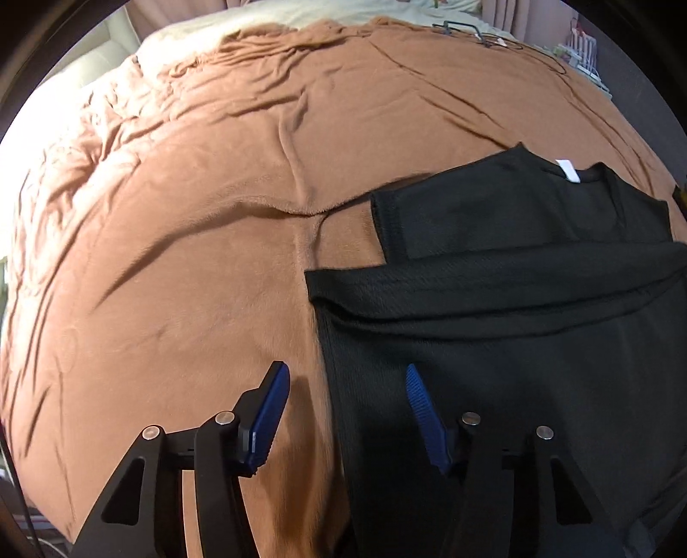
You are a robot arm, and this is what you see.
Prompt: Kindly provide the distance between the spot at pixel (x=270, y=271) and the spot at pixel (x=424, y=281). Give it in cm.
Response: 9 centimetres

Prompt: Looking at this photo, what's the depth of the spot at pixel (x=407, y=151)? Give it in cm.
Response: 19 centimetres

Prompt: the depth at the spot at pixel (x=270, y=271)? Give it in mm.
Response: 152 millimetres

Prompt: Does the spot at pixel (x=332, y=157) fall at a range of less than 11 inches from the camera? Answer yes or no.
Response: yes

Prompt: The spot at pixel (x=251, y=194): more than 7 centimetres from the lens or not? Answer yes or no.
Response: yes

